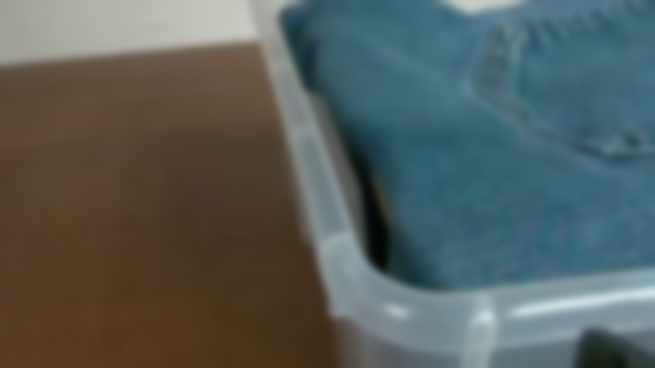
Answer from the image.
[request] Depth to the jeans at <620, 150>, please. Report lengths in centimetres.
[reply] 24.3 cm
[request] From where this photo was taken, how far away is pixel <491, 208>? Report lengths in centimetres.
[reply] 21.8 cm
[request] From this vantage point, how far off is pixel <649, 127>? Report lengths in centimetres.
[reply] 25.7 cm
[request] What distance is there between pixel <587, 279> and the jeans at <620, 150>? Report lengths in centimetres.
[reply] 9.4 cm
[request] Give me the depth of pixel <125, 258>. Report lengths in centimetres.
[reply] 37.4 cm
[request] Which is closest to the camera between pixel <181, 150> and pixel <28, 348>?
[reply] pixel <28, 348>
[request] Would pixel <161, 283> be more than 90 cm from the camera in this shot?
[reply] no
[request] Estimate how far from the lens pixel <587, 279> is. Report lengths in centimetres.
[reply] 16.4 cm
